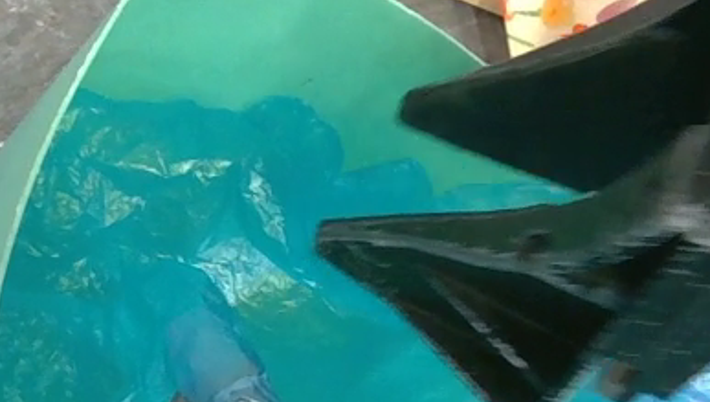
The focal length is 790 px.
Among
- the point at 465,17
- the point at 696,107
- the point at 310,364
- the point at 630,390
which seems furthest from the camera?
the point at 465,17

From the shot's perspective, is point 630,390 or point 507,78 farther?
point 507,78

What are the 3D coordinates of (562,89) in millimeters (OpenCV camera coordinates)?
(55, -30, 235)

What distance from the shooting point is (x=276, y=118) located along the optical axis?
0.285 meters

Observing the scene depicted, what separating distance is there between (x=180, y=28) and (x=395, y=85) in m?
0.079

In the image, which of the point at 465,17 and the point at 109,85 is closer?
the point at 109,85

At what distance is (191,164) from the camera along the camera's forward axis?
0.262m

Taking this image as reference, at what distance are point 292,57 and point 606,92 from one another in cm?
9.8

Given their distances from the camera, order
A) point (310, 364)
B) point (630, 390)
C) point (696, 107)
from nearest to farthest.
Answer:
point (630, 390) < point (696, 107) < point (310, 364)

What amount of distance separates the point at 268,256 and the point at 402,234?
0.078m

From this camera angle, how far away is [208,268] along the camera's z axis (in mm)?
260

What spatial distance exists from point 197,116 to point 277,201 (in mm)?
40

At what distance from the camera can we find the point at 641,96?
227 millimetres

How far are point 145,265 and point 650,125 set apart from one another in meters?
0.151

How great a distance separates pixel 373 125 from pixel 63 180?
0.116m

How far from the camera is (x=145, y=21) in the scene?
228mm

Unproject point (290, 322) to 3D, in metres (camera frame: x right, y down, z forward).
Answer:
(-0.023, 0.042, 0.274)

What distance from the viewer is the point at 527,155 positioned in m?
0.255

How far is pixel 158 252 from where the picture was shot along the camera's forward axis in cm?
25.1

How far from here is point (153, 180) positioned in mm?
252

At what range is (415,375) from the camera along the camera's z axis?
28.5cm

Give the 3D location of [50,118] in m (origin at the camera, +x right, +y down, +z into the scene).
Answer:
(-0.072, -0.020, 0.181)

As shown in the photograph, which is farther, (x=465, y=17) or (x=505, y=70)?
(x=465, y=17)
